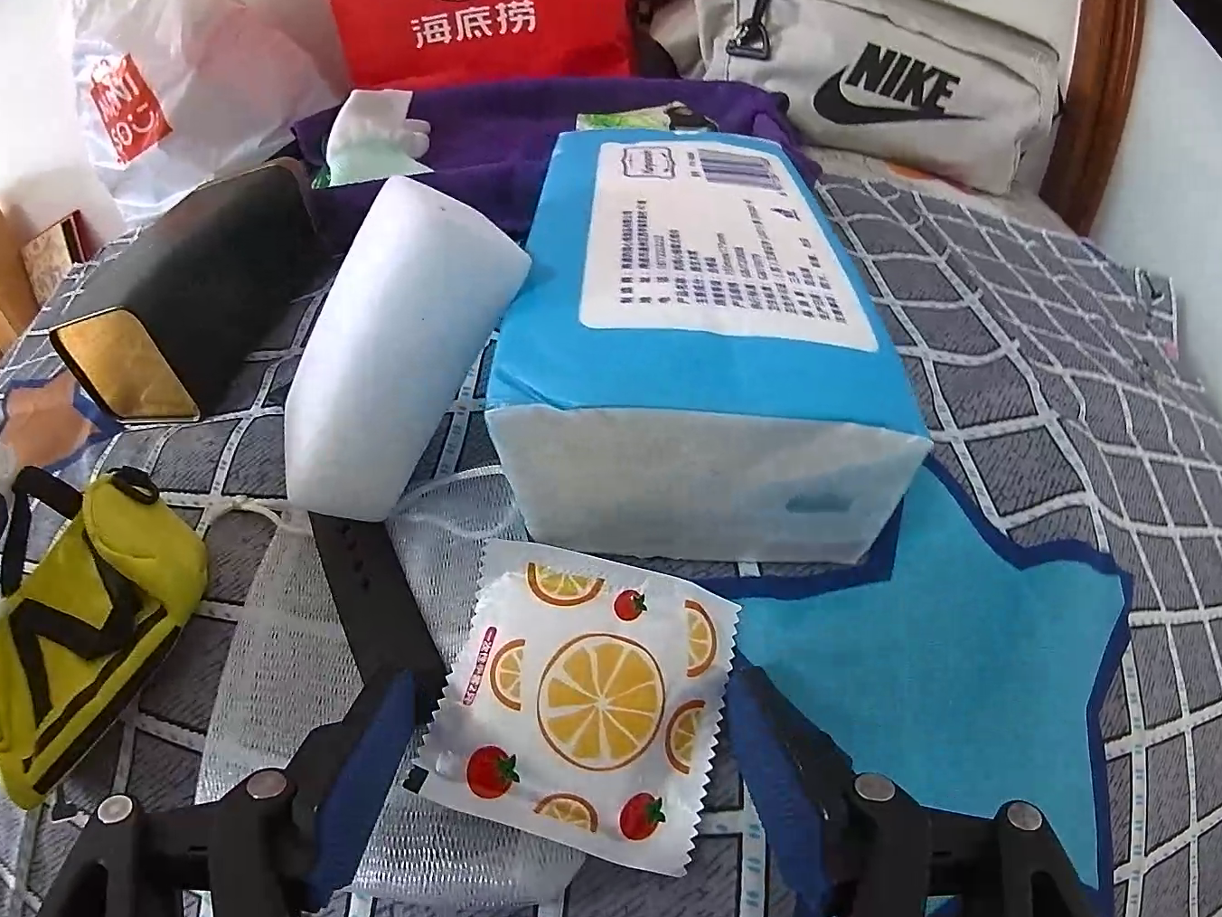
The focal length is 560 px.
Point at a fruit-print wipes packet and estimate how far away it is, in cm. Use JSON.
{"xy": [575, 729], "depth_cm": 11.2}
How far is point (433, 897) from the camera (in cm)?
9.9
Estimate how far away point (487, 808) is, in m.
0.106
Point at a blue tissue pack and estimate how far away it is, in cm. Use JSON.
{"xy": [700, 390], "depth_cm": 9.5}
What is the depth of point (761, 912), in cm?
9.2
